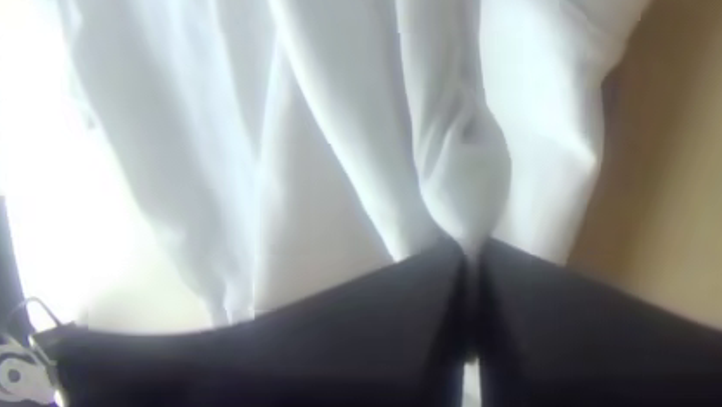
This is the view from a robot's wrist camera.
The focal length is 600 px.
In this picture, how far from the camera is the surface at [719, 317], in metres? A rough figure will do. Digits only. 0.16
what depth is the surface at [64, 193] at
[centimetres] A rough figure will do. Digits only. 51
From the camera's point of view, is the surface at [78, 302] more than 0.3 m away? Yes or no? Yes
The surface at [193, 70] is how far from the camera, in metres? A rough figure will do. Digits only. 0.29
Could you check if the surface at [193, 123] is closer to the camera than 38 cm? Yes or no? Yes
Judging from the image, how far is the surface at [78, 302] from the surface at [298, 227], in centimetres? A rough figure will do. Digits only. 42
